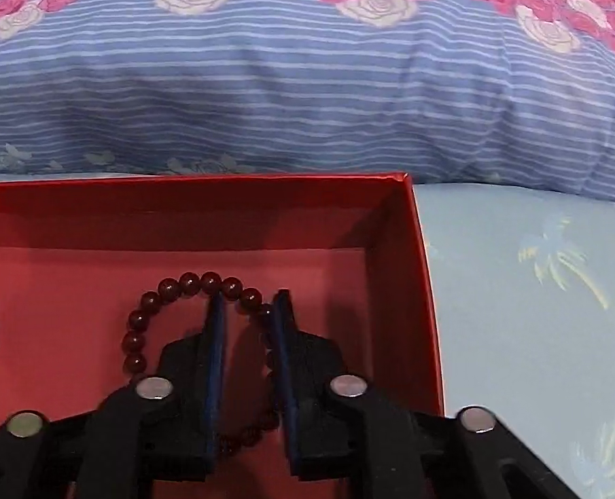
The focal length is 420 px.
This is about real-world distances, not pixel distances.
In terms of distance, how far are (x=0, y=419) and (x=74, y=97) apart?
152 mm

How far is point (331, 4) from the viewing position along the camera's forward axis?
6.94 inches

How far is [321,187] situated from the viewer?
0.413 feet

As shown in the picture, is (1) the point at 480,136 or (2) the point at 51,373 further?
(1) the point at 480,136

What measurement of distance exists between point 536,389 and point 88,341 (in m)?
0.171

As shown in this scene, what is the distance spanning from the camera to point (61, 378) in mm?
133

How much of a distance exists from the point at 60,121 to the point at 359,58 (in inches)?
5.94

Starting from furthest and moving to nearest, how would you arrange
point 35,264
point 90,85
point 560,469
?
point 90,85, point 35,264, point 560,469

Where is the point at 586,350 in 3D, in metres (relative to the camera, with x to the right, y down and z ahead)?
(0.119, 0.045, 0.146)

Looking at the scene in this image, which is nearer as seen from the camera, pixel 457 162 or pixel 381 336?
pixel 381 336

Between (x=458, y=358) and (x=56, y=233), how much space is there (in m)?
0.157

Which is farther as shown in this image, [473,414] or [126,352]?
[126,352]

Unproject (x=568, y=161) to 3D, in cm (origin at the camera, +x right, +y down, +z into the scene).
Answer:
(13.5, -4.0, 18.2)

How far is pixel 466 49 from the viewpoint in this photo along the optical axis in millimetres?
168

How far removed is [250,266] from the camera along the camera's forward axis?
0.154 m

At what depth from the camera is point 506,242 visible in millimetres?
165

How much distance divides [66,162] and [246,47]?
12.2 centimetres

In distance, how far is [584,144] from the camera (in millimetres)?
177

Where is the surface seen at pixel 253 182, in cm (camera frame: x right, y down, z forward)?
(-1.6, -2.0, 12.2)

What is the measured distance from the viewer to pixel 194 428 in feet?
0.241

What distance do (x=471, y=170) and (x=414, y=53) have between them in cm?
6.1

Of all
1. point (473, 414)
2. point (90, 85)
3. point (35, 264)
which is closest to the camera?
point (473, 414)

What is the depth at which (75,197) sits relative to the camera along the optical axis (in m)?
0.122
